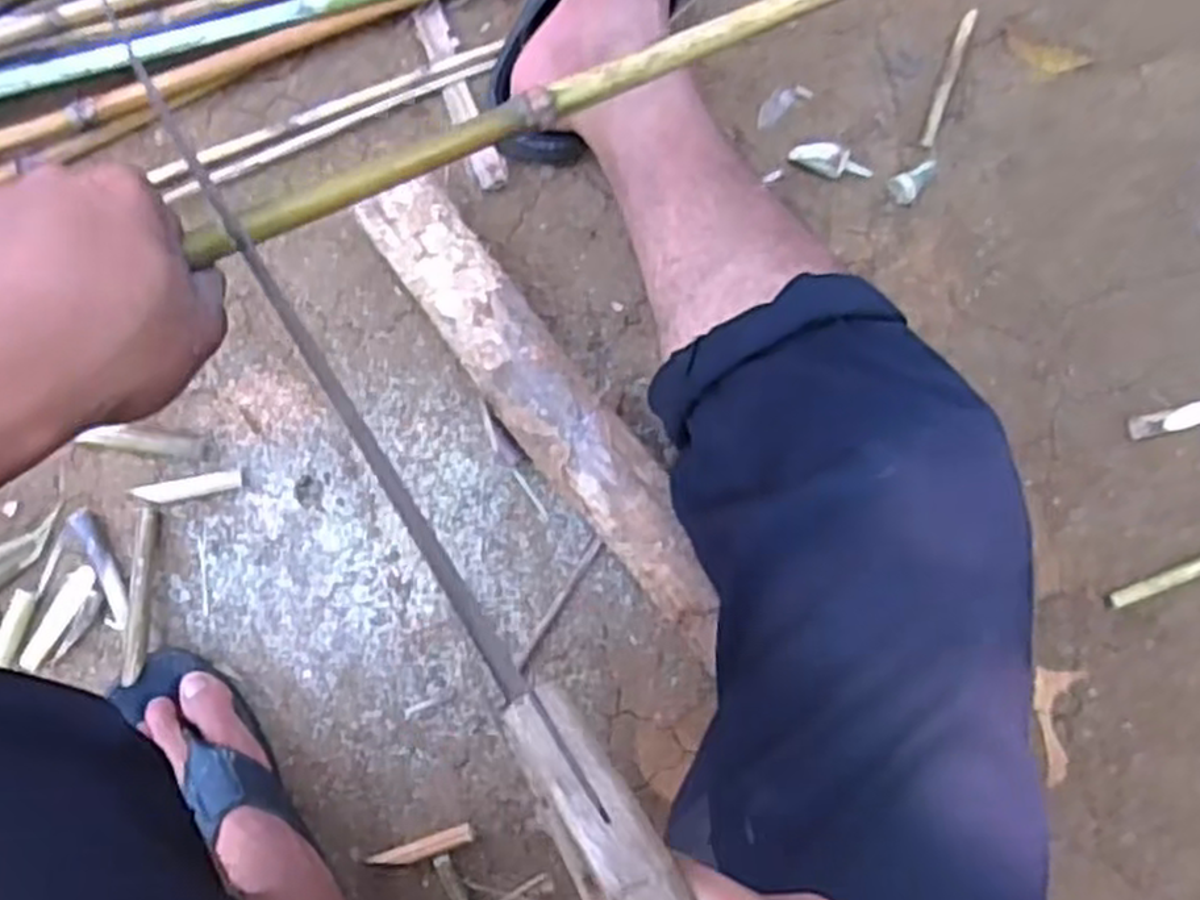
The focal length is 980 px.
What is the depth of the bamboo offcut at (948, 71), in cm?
77.2
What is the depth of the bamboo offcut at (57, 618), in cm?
67.6
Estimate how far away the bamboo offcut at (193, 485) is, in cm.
69.3
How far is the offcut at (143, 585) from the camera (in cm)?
66.6
